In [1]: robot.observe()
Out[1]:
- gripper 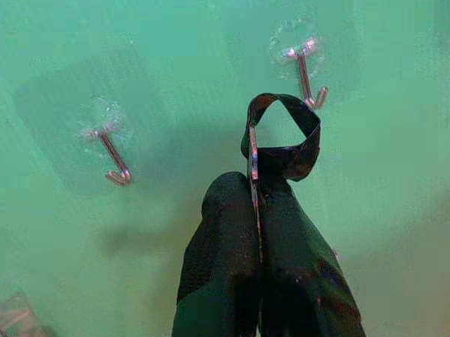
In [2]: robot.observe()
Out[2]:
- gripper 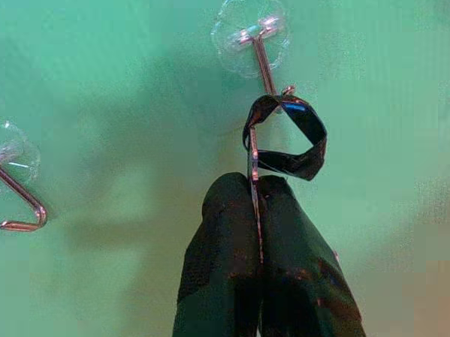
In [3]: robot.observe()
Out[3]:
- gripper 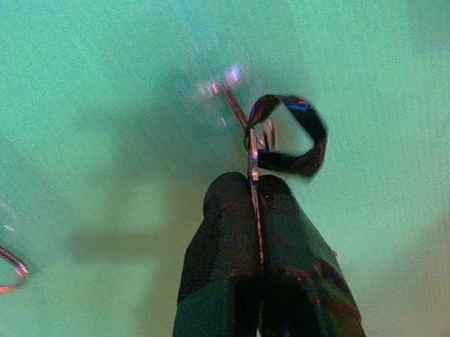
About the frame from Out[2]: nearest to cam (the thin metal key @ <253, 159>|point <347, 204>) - The thin metal key @ <253, 159>
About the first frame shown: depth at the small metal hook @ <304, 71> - 5in
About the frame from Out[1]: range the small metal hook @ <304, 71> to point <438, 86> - 3in
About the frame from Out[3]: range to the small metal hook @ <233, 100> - 4in
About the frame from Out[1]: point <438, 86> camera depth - 6in
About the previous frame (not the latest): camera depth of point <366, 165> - 5in
